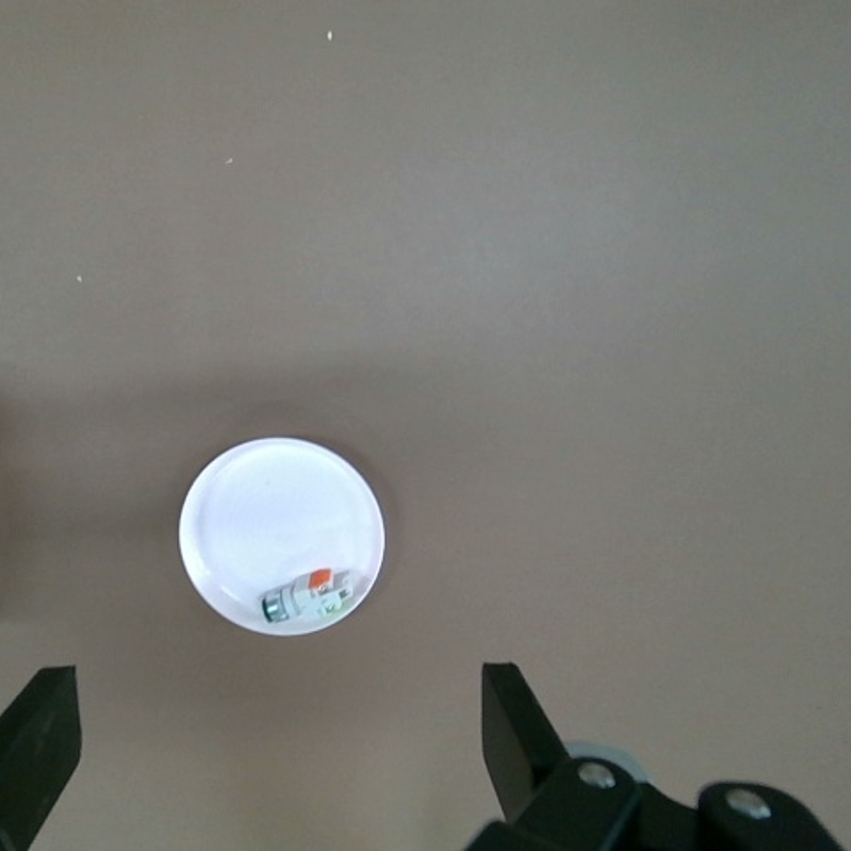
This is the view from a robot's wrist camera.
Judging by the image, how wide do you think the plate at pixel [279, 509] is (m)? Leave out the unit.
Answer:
0.185
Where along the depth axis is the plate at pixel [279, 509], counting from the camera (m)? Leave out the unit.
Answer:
0.626
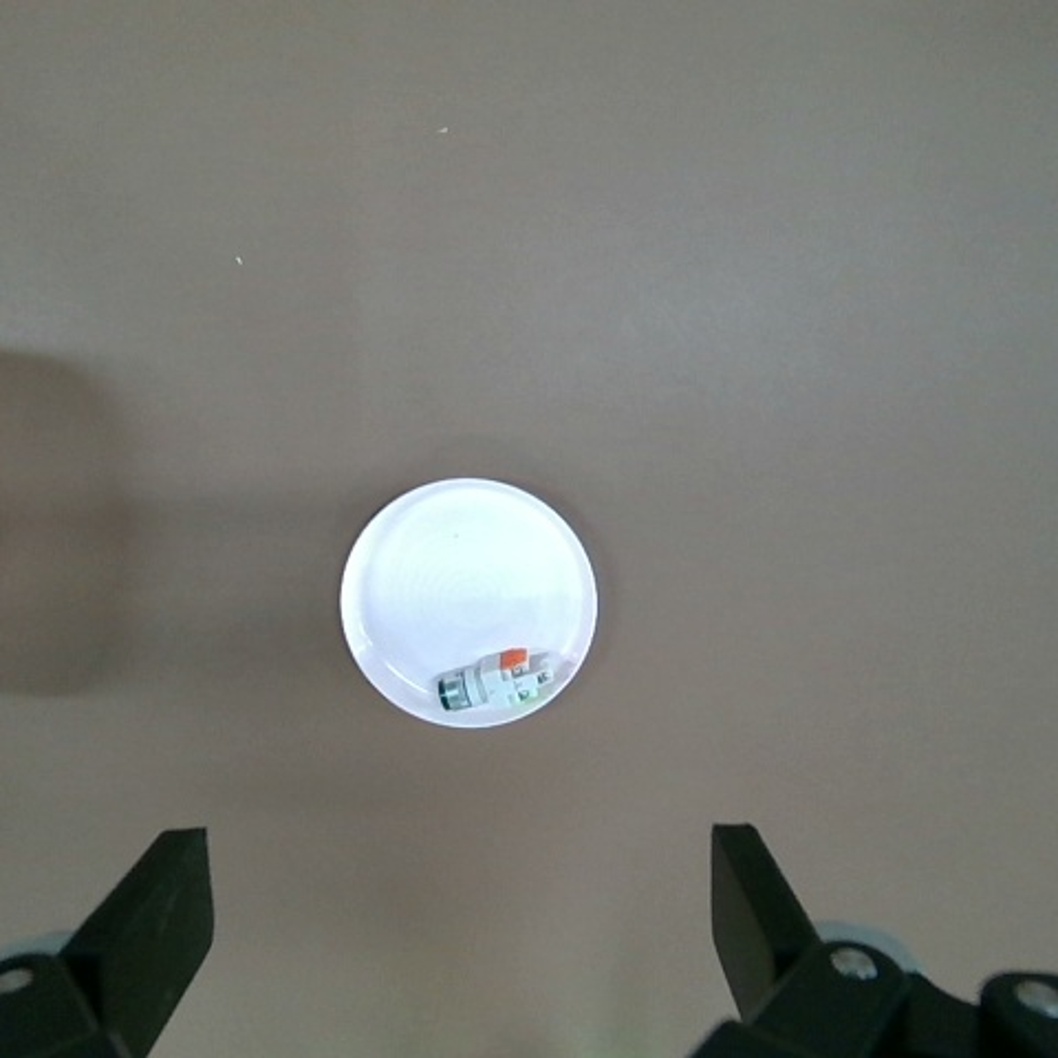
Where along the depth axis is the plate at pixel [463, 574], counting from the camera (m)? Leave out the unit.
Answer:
0.626
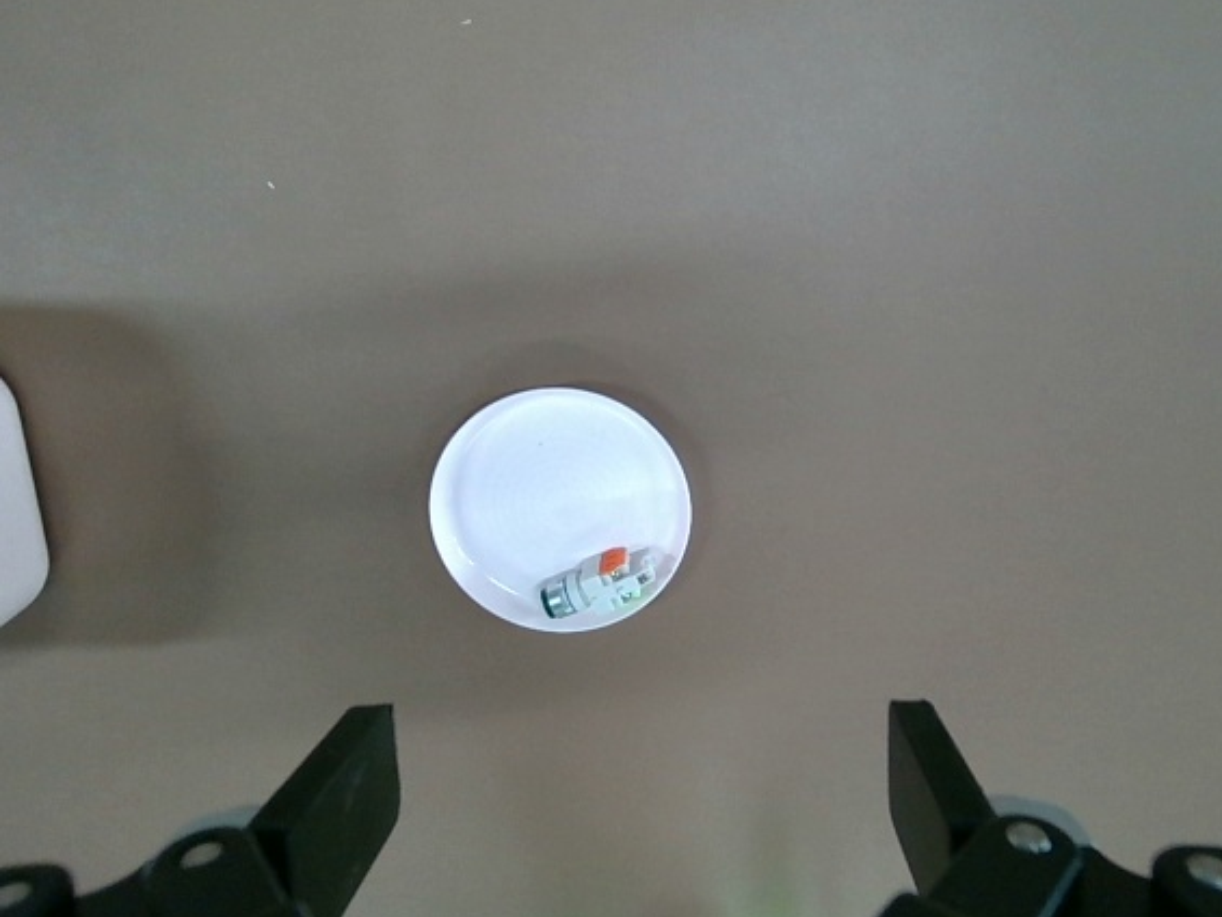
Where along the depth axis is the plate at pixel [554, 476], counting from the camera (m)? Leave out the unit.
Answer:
0.601
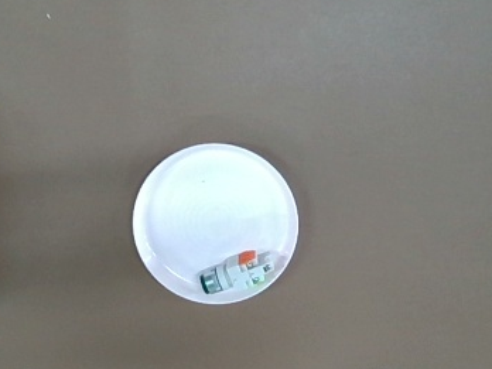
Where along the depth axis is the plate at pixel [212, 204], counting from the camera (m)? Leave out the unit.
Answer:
0.621
